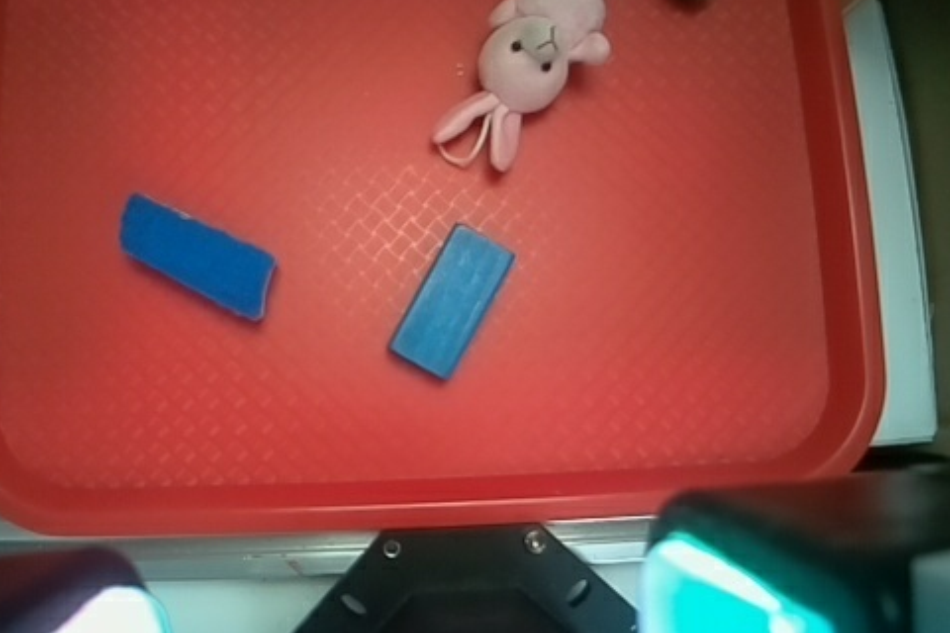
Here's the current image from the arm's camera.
The sponge located at 198,256 is approximately 2.9 centimeters in width.
From the tray located at 408,489 to the sponge located at 198,256 it is 13.3 centimeters.
